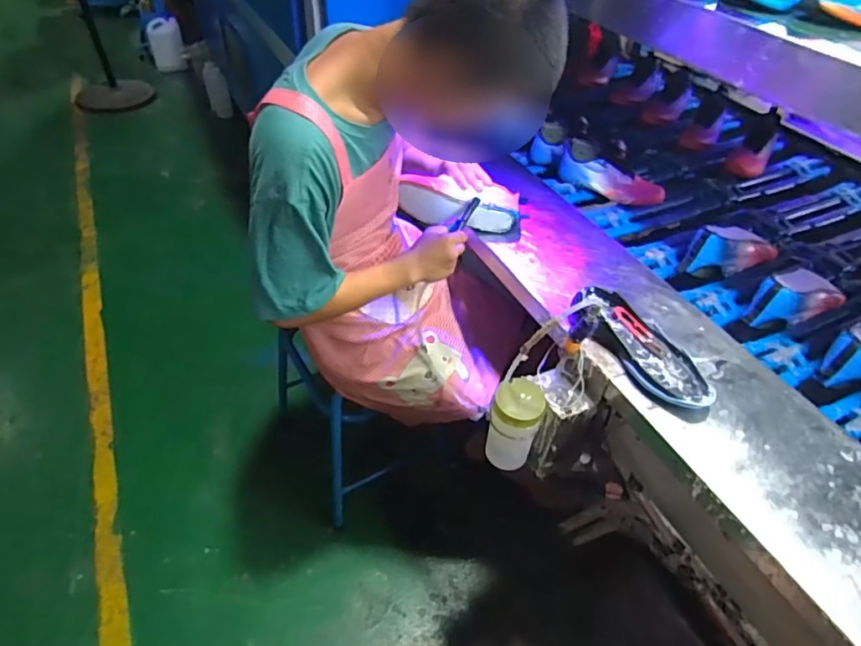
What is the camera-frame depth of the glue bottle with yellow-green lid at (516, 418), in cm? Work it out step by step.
Edge pixels: (530, 380), (495, 467)
Actual size parallel to the image plane ≈ 14.7 cm
Size in pixels = sqrt((530 - 495)^2 + (467 - 380)^2) = 94 px
Focal length ≈ 540 px
Depth = focal length * actual size / size in pixels = 540 * 14.7 / 94 = 84.4 cm
